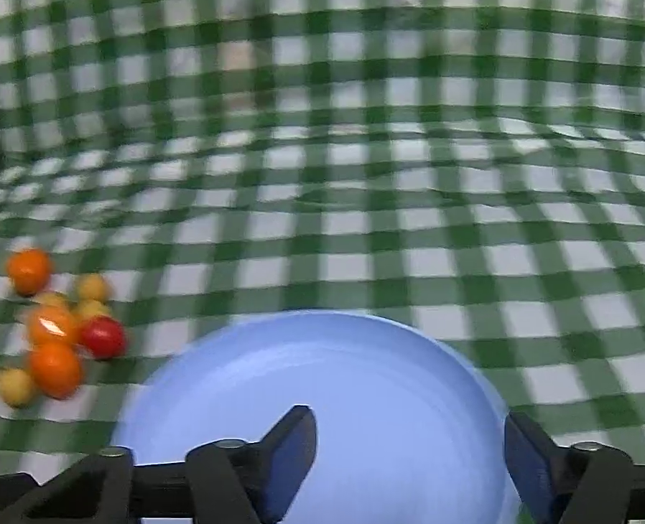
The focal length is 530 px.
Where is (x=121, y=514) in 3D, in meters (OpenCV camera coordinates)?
(-0.031, 0.037, 0.071)

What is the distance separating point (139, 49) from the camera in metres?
0.567

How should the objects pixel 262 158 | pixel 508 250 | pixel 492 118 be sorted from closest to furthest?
pixel 508 250 → pixel 262 158 → pixel 492 118

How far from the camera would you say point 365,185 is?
48.4 centimetres

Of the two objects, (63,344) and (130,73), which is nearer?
(63,344)

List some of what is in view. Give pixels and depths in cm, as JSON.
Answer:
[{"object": "empty plate", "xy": [342, 366], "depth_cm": 31.2}]

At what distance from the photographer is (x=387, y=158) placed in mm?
517

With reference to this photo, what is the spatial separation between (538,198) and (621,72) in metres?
0.251

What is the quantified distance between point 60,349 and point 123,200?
0.745ft

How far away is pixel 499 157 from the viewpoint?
0.500m

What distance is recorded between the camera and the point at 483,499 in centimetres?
22.7

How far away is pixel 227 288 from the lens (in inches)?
15.29

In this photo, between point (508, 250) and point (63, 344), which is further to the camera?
point (508, 250)

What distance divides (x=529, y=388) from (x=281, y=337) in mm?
151

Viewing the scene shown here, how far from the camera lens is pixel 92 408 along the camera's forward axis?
308 mm

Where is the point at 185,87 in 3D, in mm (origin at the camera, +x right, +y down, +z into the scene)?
(-162, -200, 588)

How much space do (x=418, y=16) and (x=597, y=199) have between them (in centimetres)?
28.0

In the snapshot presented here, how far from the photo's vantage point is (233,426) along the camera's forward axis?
28.6 centimetres
